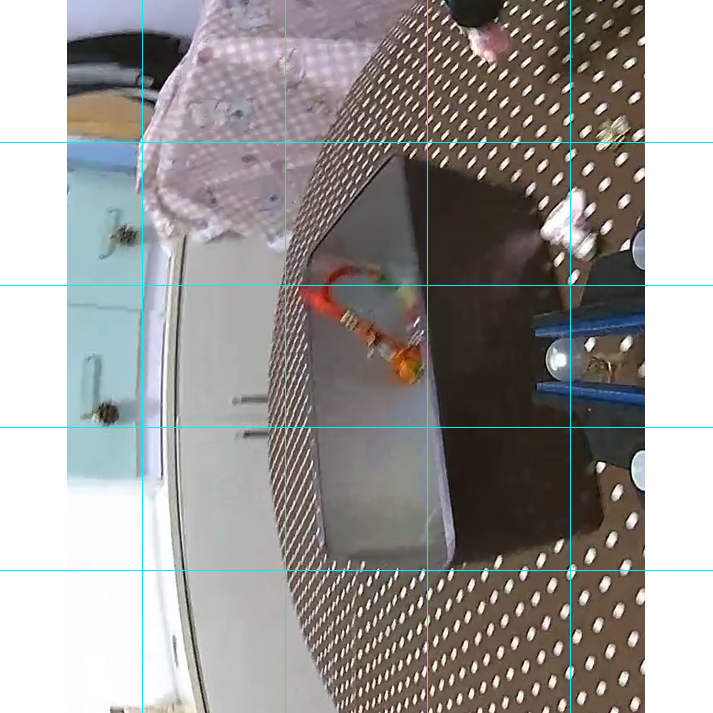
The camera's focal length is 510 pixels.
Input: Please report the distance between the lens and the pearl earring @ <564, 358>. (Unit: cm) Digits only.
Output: 12.4
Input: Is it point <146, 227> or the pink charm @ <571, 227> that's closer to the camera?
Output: pink charm @ <571, 227>
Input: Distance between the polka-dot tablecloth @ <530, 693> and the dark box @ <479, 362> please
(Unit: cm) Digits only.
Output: 14.7
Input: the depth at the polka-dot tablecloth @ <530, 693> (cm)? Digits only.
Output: 17.2
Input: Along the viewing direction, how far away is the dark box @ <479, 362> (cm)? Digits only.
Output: 15.2
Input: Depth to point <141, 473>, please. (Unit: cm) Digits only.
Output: 95.5
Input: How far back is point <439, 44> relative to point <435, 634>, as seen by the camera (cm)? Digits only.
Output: 3.6
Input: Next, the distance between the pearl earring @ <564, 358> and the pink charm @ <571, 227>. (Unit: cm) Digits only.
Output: 6.9
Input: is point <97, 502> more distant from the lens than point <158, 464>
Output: Yes.
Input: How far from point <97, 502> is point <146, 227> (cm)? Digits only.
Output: 72.3
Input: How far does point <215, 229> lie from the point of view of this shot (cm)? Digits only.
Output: 106.7
